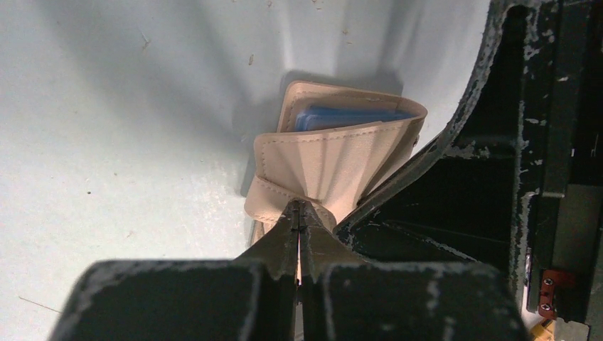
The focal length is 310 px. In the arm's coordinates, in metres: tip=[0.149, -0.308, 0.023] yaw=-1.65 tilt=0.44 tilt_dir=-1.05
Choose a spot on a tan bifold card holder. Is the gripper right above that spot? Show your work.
Tan bifold card holder: at (325, 166)
Going straight down, the gripper lands at: (289, 189)
Offset right in the picture ≈ 0.013 m
Offset up in the picture ≈ 0.021 m
Picture right, in the arm's axes = (cos(yaw), sin(yaw)) = (cos(-1.65), sin(-1.65)) = (-0.079, -0.997)
Picture up, in the arm's axes = (-sin(yaw), cos(yaw)) = (0.997, -0.079)
Move = offset right × picture right + offset up × picture up = 0.013 × (-0.079, -0.997) + 0.021 × (0.997, -0.079) = (0.020, -0.015) m
New position = tip + move = (0.149, -0.308) + (0.020, -0.015) = (0.169, -0.323) m
Distance to move = √(0.020² + (-0.015)²) = 0.025 m
Lined up (within 0.02 m)? 0.025 ≥ 0.02, so no
